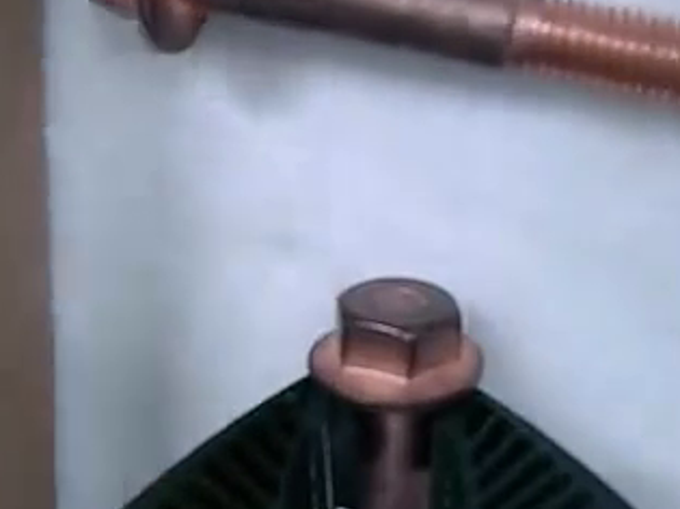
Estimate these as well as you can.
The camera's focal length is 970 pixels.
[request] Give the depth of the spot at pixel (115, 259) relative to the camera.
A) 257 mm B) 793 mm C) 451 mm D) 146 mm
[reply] D
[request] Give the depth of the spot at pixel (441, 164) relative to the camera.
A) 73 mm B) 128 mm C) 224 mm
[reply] B
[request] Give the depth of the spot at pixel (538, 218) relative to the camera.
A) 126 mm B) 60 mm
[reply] A
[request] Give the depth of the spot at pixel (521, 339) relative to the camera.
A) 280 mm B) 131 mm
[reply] B
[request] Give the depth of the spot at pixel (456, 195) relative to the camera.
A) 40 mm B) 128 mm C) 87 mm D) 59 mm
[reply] B
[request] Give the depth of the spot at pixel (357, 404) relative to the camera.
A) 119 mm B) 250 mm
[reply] A
